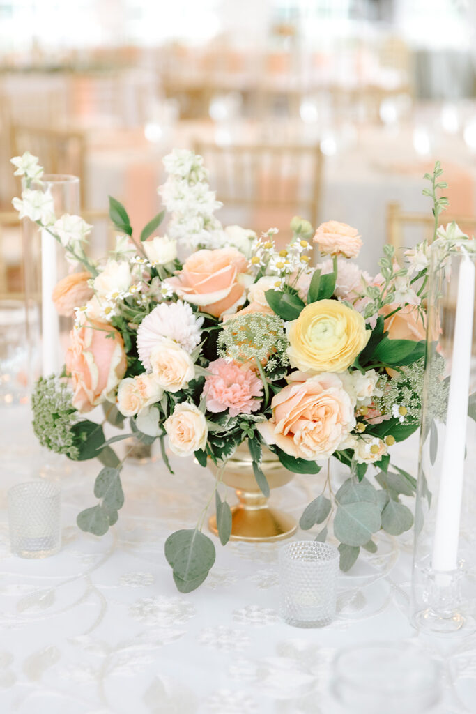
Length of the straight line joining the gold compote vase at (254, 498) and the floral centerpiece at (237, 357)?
0.23 m
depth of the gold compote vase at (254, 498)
1.52 m
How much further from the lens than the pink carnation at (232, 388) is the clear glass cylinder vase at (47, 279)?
0.31 m
